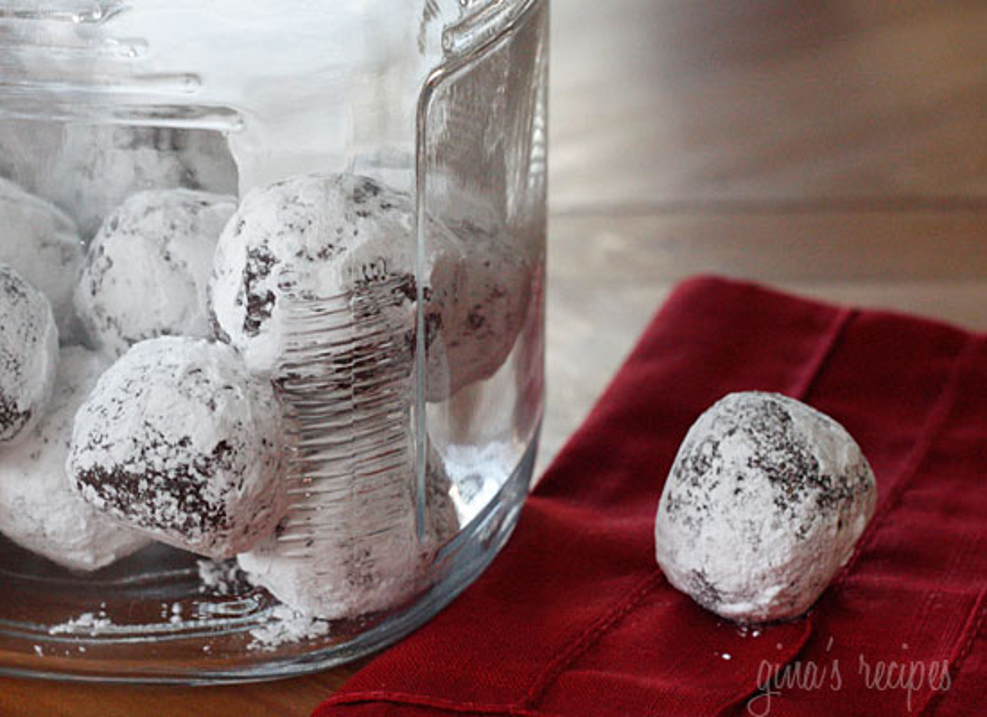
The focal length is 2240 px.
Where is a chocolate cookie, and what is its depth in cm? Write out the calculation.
Position in the image: (761, 508)
Opposite edges: (707, 608), (813, 409)
Size in pixels = √((813 - 707)² + (608 - 409)²) = 225 px
True size ≈ 3.4 cm
Distance = focal length × true size / size in pixels = 2240 × 3.4 / 225 = 33.8 cm
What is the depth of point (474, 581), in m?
0.35
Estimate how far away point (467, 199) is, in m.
0.34
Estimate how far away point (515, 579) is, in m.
0.36
